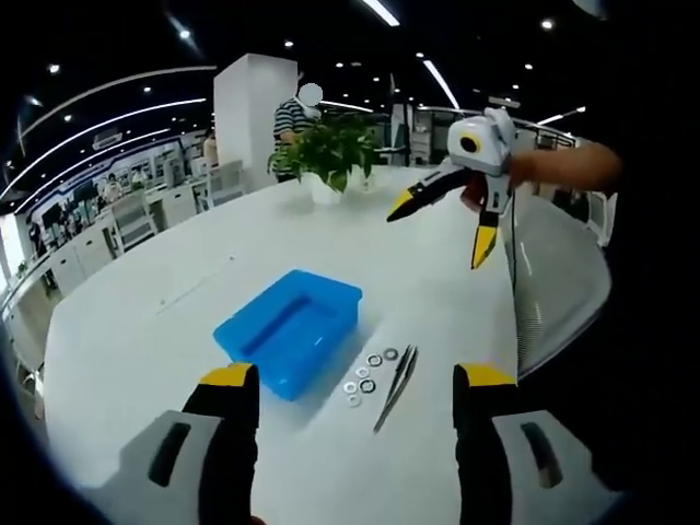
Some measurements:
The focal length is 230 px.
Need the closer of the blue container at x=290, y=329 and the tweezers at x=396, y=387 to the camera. tweezers
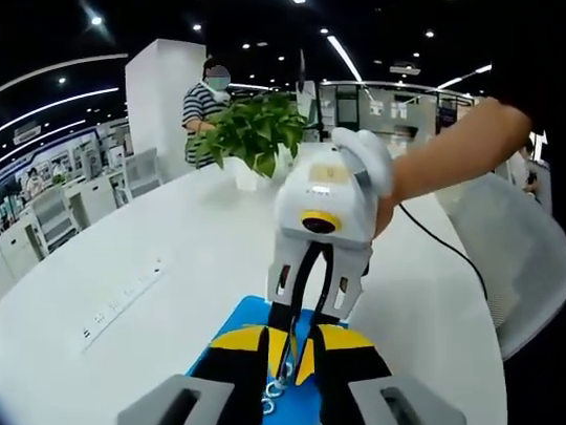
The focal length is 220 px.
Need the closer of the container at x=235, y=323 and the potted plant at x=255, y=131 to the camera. container
